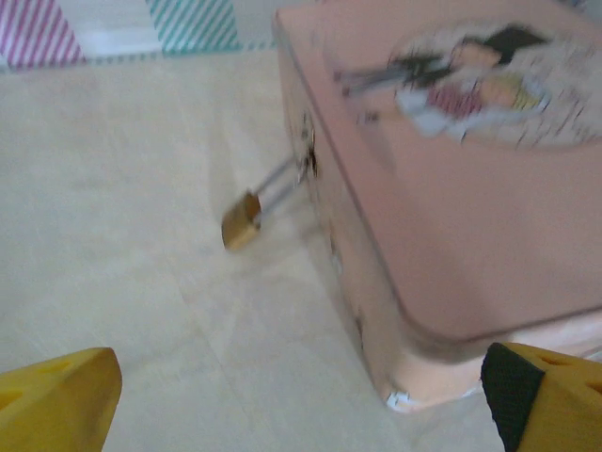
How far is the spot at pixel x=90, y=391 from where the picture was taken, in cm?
About 8.2 cm.
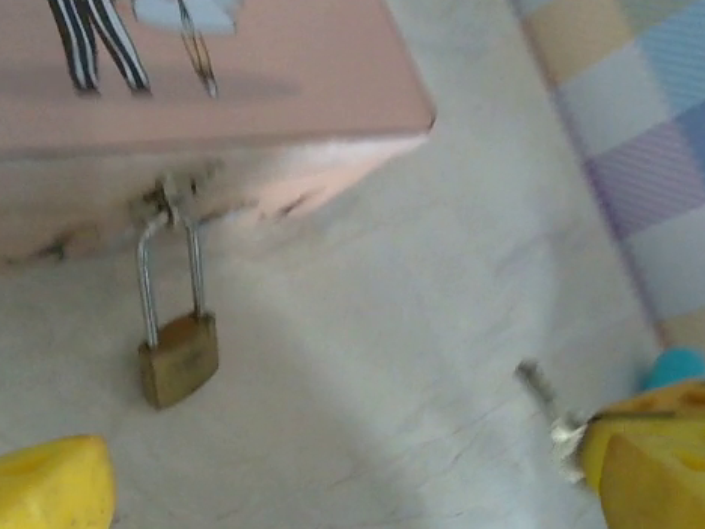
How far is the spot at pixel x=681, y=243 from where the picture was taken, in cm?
About 56.2 cm.
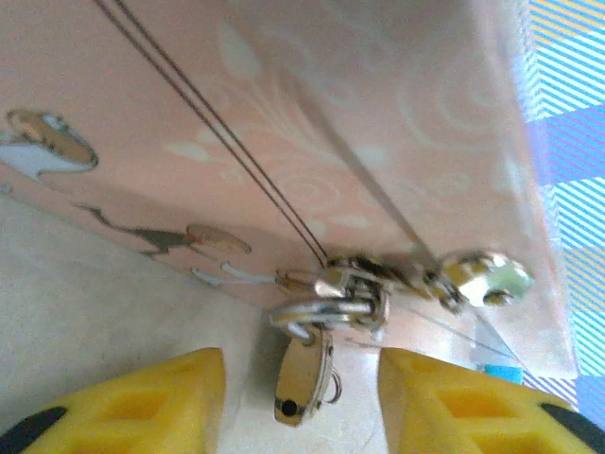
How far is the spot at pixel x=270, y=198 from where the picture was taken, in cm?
About 6.4 cm.
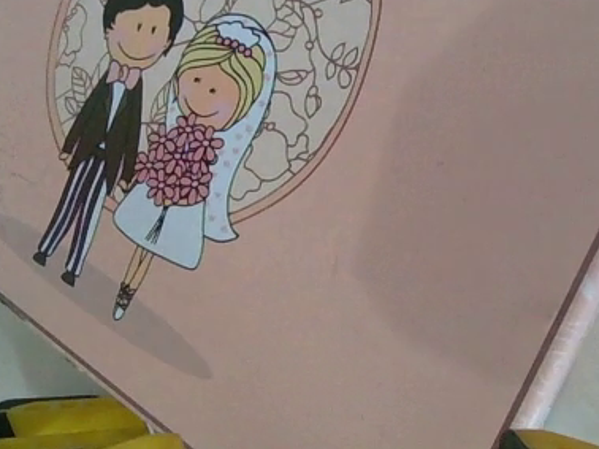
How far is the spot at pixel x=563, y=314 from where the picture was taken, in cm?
About 12.2 cm.
